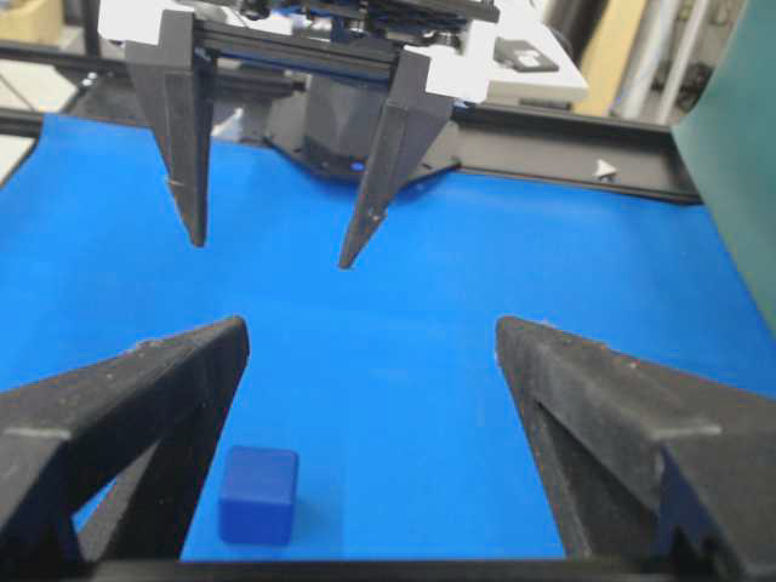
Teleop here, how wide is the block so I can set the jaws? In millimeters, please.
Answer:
38
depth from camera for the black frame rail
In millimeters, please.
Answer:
823
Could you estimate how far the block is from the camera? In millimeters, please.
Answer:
414
